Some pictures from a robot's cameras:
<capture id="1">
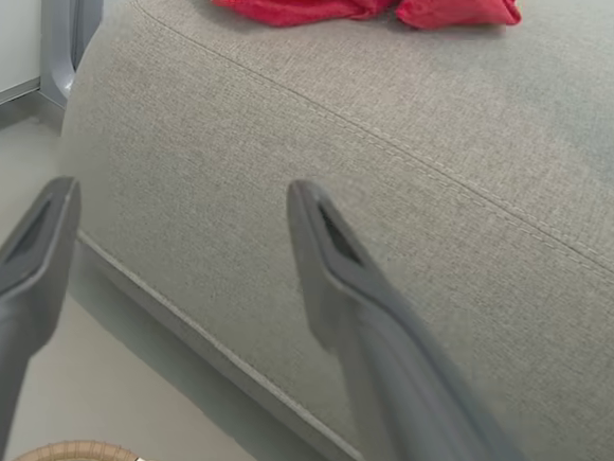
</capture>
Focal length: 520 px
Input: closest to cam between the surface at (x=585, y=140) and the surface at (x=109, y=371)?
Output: The surface at (x=585, y=140).
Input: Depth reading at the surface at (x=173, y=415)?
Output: 488 millimeters.
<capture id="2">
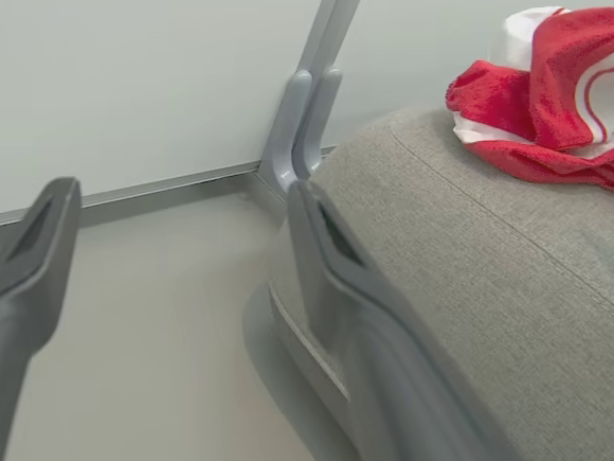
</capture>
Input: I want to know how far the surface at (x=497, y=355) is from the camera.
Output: 403 millimeters.
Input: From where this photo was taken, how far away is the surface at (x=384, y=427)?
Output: 75 millimeters.
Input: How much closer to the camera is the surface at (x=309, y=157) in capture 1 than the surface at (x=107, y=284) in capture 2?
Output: 302 millimeters.
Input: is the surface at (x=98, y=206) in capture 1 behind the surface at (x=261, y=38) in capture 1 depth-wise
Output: Yes.
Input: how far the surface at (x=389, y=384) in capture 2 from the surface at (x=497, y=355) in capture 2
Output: 351 millimeters.
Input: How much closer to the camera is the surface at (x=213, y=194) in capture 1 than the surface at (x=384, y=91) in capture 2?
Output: 579 millimeters.
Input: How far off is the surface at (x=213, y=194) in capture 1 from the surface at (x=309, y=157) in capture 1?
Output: 71 millimeters.
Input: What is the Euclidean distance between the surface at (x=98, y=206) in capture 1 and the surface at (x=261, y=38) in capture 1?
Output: 195 millimeters.
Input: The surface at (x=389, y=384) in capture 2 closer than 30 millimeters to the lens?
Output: No.
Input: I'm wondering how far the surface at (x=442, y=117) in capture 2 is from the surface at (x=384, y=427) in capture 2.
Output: 447 millimeters.
